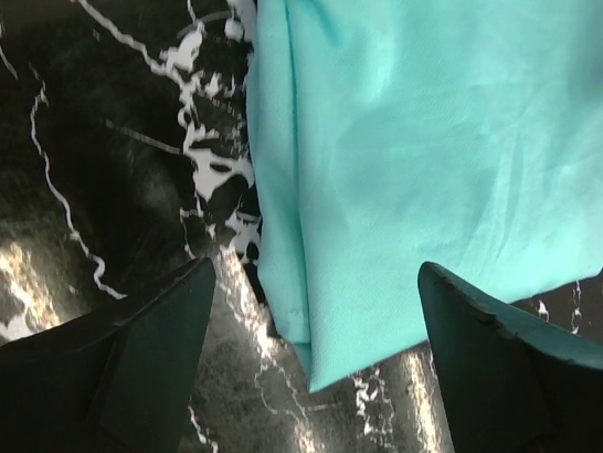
Prompt: Roughly how far is the spot at (483, 428) from the spot at (406, 291) in the actual scene? Report lengths in inches. Leave out the unit.
Response: 4.4

Prompt: What distance is the spot at (594, 65) from the camera at? Report lengths in inches. Leave out the unit.
Response: 9.5

Prompt: Estimate, in the real 3D scene, the distance from the spot at (471, 259) to the spot at (283, 348). Report lengths in inches. Leave out the unit.
Response: 4.2

Prompt: Has the spot at (283, 348) got more than 6 inches of space between it and the camera?
Response: yep

Prompt: depth of the spot at (406, 291)
Report lengths in inches. Leave out the unit.
Response: 8.0

Prompt: Depth to the spot at (483, 428), please. Report lengths in inches. Leave out the unit.
Response: 3.7

Prompt: Which has the larger distance to the camera, the spot at (284, 323) or the spot at (536, 193)?
Response: spot at (536, 193)

Prompt: Could you estimate how far the spot at (471, 259) is from the camera? Report lengths in inches. Leave out the unit.
Response: 8.4

